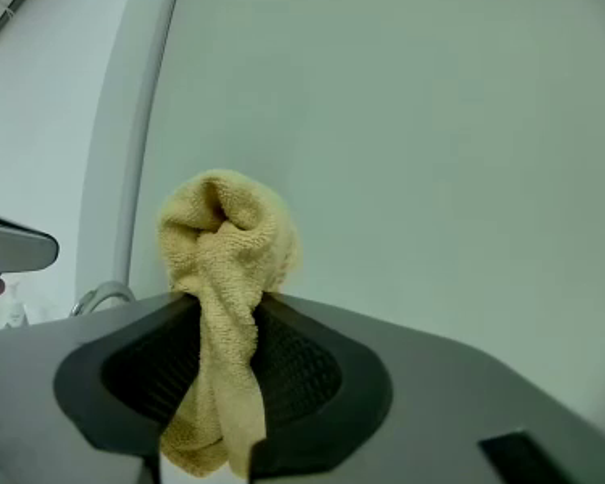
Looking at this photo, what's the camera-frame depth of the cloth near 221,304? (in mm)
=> Depth: 93 mm.
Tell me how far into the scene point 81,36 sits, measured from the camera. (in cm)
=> I'd say 37.0 cm.
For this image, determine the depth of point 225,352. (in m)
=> It's roughly 0.101 m from the lens.
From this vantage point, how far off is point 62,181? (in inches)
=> Roughly 16.3 in from the viewpoint.
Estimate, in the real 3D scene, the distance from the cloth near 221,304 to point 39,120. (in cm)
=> Straight line: 95.1 cm.
